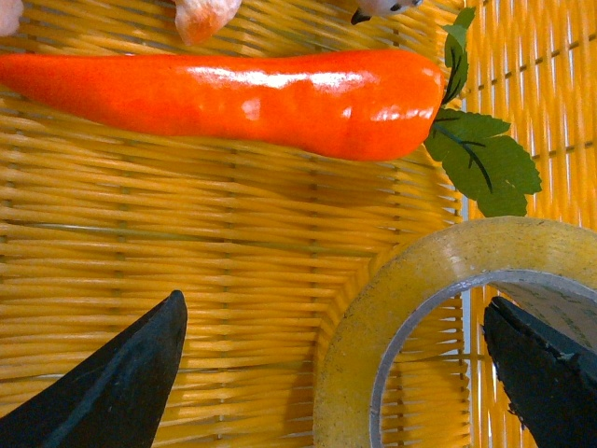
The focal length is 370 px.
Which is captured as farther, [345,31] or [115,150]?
[345,31]

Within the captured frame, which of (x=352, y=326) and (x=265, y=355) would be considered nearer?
(x=352, y=326)

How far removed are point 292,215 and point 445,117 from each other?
0.070m

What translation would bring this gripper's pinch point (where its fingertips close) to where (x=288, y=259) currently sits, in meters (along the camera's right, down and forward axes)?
(-0.012, -0.009, 0.043)

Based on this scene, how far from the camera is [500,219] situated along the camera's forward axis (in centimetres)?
10.2

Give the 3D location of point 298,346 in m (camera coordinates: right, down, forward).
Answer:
(0.000, 0.045, 0.142)

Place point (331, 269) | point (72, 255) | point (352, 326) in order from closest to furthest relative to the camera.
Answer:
point (352, 326) → point (72, 255) → point (331, 269)

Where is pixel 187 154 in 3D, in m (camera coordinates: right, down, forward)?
(-0.040, -0.027, 0.135)

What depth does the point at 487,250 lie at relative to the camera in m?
0.100

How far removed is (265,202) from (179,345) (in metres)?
0.065

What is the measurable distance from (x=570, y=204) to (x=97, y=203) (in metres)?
0.181

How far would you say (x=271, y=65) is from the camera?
4.74 inches

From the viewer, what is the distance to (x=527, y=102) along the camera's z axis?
16.6 cm

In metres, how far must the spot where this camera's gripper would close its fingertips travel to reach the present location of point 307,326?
0.046

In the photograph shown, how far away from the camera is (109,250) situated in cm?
12.2

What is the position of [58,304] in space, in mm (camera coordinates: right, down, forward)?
(-74, 23, 114)

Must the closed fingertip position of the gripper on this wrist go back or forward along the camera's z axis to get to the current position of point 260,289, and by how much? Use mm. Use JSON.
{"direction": "forward", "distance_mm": 38}

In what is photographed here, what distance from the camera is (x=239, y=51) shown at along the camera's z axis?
143 millimetres

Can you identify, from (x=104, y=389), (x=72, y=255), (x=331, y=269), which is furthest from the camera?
(x=331, y=269)

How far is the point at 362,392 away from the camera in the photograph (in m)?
0.095

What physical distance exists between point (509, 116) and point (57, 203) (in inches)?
7.40

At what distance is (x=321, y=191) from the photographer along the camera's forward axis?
0.153 meters

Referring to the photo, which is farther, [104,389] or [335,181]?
[335,181]

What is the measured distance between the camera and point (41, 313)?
113mm

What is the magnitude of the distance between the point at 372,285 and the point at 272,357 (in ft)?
0.194

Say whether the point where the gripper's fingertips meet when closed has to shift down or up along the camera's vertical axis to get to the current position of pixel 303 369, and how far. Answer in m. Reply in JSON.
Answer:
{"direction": "down", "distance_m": 0.032}

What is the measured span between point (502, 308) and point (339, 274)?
0.067 metres
